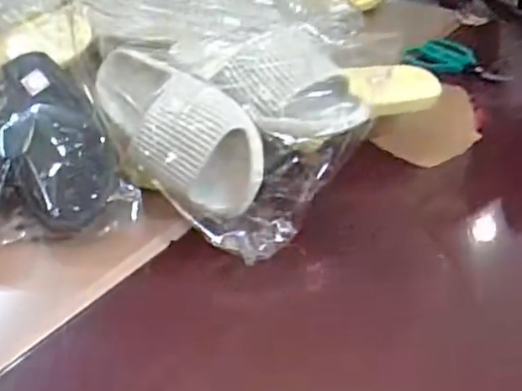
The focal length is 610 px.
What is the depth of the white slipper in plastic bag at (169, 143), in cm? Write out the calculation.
Edges: (95, 90), (263, 175)
Real span ≈ 19.5 cm
Span in the image = √((263 - 95)² + (175 - 90)²) = 188 px
Distance from the camera = focal length × real span / span in the image = 610 × 19.5 / 188 = 63.3 cm
